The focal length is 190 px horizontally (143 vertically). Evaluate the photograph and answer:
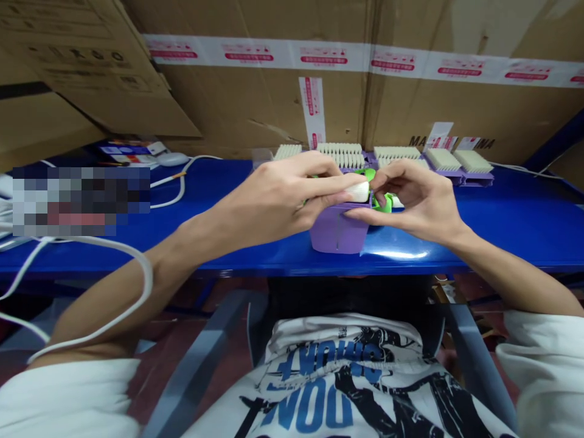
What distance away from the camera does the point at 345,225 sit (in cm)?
21.5

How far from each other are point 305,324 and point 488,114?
717 mm

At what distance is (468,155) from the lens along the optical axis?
362mm

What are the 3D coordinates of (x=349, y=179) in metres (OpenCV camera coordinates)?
(0.052, -0.048, 0.167)

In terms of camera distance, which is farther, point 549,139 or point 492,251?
point 549,139

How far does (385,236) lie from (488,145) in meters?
0.438

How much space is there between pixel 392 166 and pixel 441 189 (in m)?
0.053

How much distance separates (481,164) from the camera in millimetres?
325

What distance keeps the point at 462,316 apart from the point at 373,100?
643 millimetres

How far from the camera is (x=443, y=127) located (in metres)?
0.368

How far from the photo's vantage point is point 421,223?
6.21 inches

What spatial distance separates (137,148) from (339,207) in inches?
22.58

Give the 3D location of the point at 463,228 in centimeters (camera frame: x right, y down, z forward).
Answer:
(17.3, 1.3, 15.3)

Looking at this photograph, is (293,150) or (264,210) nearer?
(264,210)

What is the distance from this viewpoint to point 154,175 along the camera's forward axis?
590 millimetres

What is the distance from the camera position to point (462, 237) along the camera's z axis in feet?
0.504

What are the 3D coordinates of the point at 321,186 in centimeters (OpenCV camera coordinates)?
(2.3, -3.4, 15.0)

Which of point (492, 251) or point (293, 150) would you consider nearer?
point (492, 251)

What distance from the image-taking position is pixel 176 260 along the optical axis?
181mm

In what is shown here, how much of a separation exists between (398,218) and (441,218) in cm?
4.2

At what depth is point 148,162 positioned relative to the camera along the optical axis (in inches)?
23.09
